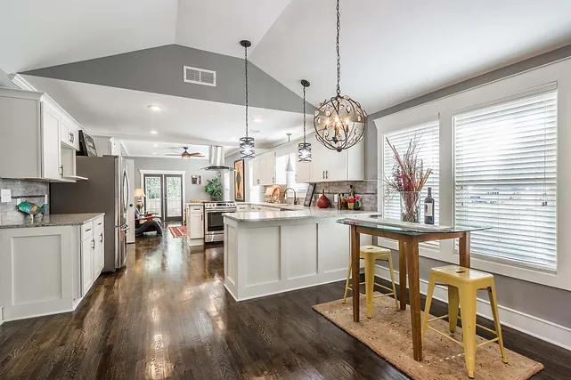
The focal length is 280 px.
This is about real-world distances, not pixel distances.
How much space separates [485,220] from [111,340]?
11.7 ft

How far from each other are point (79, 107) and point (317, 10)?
138 inches

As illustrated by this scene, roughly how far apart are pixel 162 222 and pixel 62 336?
8922 millimetres

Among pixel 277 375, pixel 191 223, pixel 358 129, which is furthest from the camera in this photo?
pixel 191 223

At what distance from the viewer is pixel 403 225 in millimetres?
2230

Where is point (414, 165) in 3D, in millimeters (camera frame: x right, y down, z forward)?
(1095, -204, 2396)

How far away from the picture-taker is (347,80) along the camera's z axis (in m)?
3.66

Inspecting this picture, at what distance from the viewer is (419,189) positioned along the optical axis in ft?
7.79

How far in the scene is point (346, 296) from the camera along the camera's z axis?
3.15 m

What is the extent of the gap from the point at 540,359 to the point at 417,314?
0.99 metres

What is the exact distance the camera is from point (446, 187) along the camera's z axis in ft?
10.2

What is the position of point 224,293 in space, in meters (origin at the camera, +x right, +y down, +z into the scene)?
(-0.74, 1.24, 3.40)

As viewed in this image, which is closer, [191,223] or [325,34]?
[325,34]

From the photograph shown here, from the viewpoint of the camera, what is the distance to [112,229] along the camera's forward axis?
4246mm

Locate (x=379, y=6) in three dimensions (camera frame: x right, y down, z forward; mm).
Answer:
(832, -1631, 2514)

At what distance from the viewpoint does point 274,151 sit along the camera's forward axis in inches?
261

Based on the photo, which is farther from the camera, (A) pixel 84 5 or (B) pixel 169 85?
(B) pixel 169 85

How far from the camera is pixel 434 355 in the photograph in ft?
6.82

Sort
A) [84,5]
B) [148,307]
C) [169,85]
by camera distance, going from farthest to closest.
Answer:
[169,85] → [148,307] → [84,5]

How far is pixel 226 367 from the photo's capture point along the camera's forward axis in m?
1.97

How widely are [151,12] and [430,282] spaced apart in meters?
3.53

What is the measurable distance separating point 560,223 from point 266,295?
9.18ft

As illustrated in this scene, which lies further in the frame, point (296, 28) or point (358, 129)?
point (358, 129)
